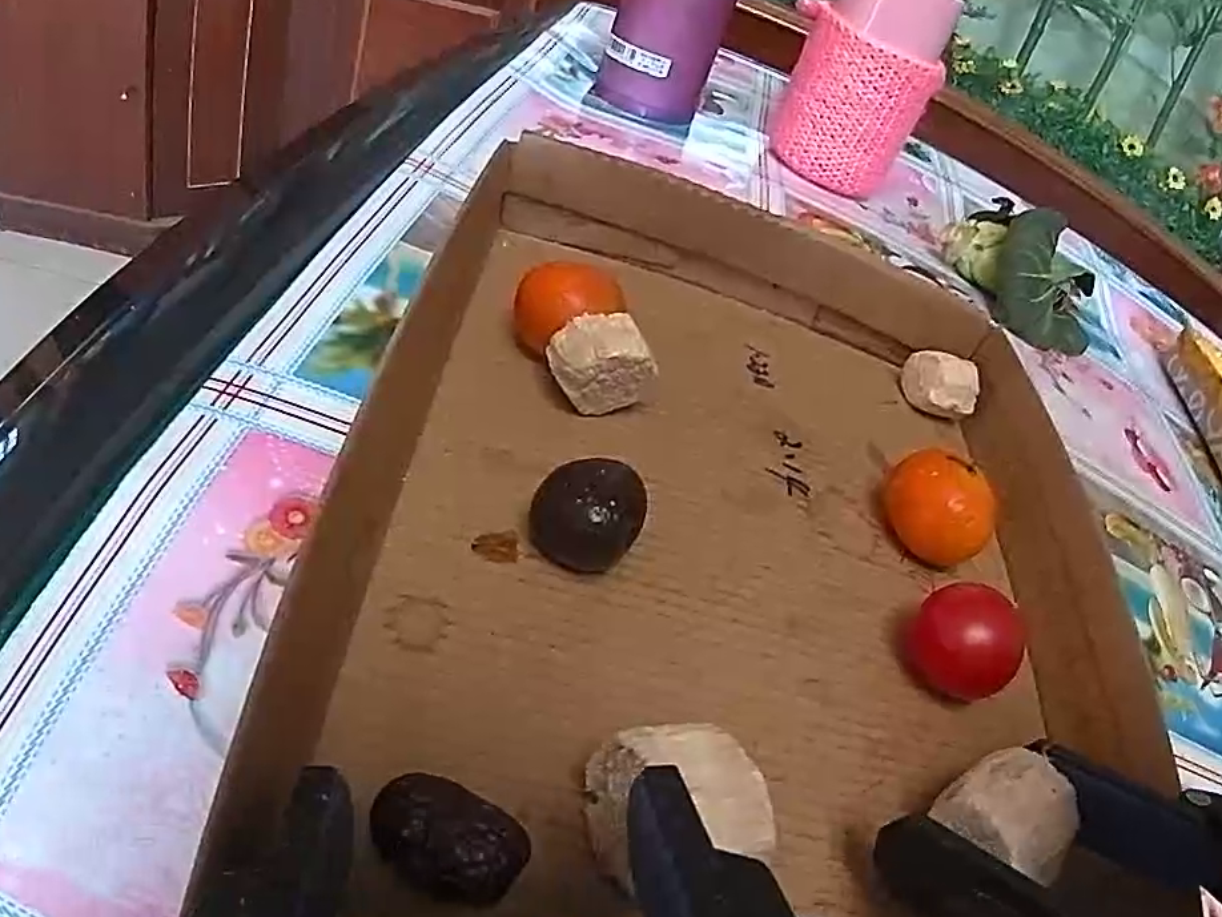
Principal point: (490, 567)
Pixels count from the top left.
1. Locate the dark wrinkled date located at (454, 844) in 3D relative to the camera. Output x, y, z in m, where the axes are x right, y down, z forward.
(-0.006, 0.044, 0.127)
